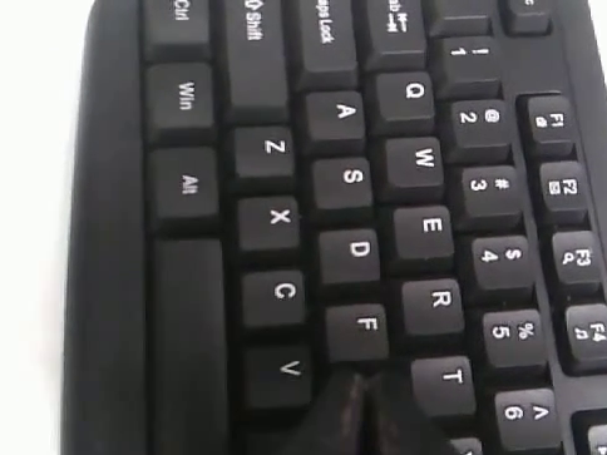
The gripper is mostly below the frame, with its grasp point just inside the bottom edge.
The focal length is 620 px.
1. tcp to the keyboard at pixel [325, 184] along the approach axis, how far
2.1 in
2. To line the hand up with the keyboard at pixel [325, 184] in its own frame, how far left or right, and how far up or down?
0.4 in left / 1.6 in up
